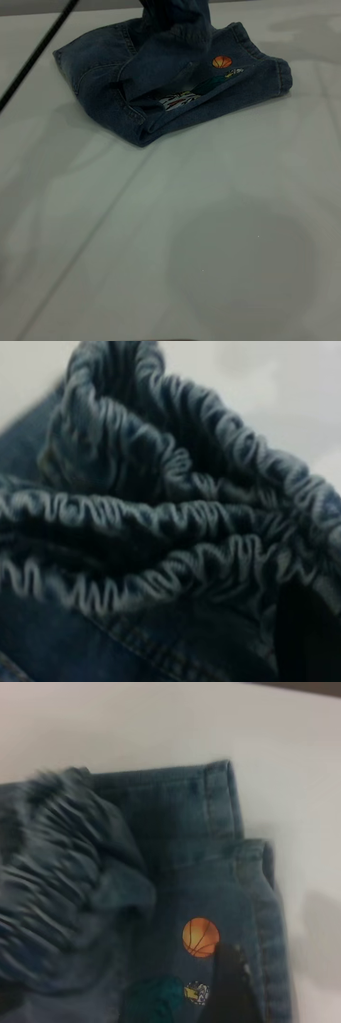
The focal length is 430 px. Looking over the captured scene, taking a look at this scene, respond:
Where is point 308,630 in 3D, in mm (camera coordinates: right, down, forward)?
(31, 27, 101)

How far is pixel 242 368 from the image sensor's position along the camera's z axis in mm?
394

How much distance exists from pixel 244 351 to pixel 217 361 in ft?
0.09

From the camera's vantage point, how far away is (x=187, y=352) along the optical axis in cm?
39.3

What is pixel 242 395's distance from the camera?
39.0cm

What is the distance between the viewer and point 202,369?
39.1cm

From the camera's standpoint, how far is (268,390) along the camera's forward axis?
15.45 inches

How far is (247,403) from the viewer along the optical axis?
1.278 feet

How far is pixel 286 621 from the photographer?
0.12 metres

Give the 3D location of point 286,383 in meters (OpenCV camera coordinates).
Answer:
(0.102, -0.113, 0.394)

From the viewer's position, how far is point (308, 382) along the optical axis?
1.300ft

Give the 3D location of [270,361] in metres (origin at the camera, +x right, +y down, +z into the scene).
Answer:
(0.090, -0.135, 0.397)

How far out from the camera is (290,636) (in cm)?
11.1
